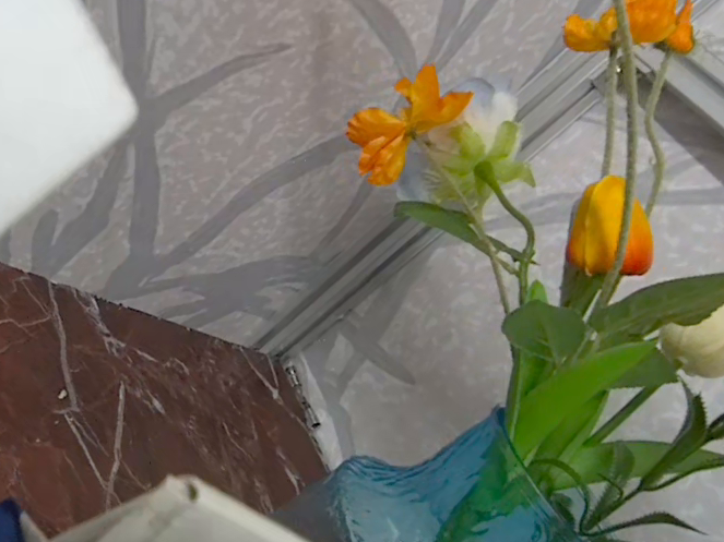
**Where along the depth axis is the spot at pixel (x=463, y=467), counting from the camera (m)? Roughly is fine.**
0.42

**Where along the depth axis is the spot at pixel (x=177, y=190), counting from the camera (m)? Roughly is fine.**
0.57

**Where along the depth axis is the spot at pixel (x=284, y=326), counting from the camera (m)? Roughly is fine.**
0.74

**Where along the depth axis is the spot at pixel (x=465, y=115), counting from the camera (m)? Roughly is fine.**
0.49

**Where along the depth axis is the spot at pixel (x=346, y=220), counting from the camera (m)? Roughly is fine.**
0.69

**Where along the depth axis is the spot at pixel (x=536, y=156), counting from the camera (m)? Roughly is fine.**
0.69

